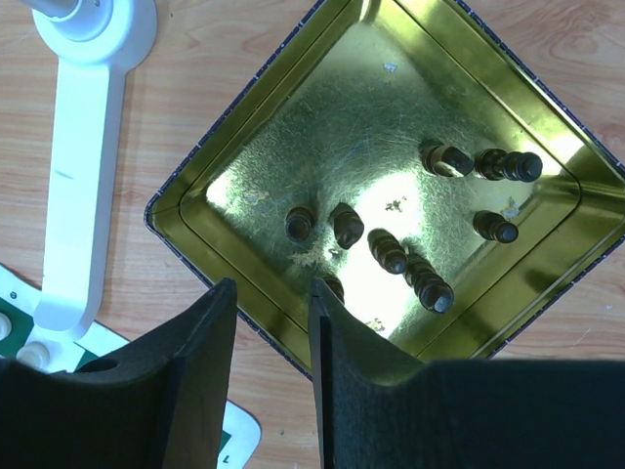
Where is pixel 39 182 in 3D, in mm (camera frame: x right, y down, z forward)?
(-168, -32, 248)

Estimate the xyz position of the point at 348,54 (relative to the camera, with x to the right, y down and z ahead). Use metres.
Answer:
(0.019, -0.098, 0.228)

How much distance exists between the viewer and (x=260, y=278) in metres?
0.254

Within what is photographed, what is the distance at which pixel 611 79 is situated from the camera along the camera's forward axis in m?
0.232

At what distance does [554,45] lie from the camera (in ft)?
0.753

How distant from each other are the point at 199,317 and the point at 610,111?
0.247 m

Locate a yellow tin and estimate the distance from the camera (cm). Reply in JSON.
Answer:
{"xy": [604, 187], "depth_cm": 21.5}

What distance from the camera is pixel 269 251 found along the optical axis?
0.823 feet

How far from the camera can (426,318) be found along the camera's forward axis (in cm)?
25.6

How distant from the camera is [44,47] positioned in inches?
9.21

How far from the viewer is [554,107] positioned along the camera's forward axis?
0.191 m

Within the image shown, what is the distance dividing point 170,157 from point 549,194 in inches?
8.55

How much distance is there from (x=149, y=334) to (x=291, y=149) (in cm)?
16.5

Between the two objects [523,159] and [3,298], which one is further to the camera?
[3,298]

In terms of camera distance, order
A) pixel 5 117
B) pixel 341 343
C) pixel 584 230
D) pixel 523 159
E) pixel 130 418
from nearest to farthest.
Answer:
pixel 130 418 < pixel 341 343 < pixel 523 159 < pixel 584 230 < pixel 5 117

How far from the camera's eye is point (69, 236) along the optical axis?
0.234 m

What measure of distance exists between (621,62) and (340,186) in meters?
0.162

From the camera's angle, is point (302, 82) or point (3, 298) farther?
point (3, 298)
